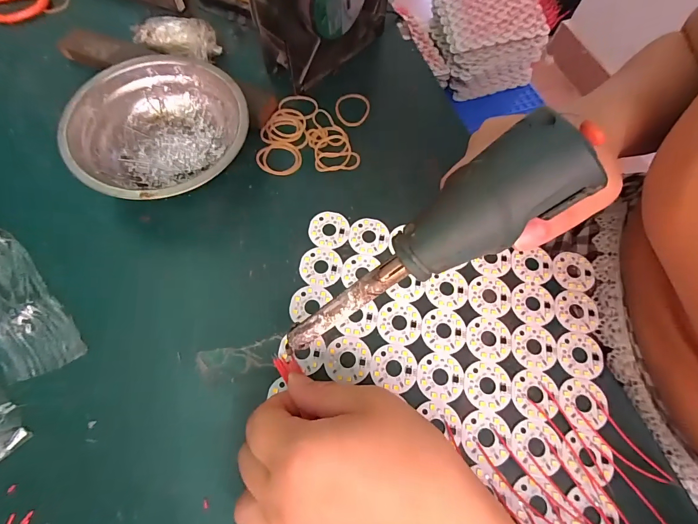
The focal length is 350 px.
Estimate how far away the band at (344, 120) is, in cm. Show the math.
Opposite edges: (334, 109), (370, 109)
Physical size ≈ 3.2 cm
Size in pixels = 370 - 334 = 36 px
Depth = focal length * physical size / size in pixels = 350 * 3.2 / 36 = 31.1 cm
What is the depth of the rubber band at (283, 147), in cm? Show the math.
Opposite edges: (255, 159), (302, 159)
Physical size ≈ 3.9 cm
Size in pixels = 302 - 255 = 47 px
Depth = focal length * physical size / size in pixels = 350 * 3.9 / 47 = 29.0 cm
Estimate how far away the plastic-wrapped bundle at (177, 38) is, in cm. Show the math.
Opposite edges: (131, 31), (222, 47)
Physical size ≈ 8.4 cm
Size in pixels = sqrt((222 - 131)^2 + (47 - 31)^2) = 92 px
Depth = focal length * physical size / size in pixels = 350 * 8.4 / 92 = 32.0 cm
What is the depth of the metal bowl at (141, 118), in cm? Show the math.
Opposite edges: (57, 127), (249, 127)
Physical size ≈ 14.9 cm
Size in pixels = 249 - 57 = 192 px
Depth = focal length * physical size / size in pixels = 350 * 14.9 / 192 = 27.2 cm
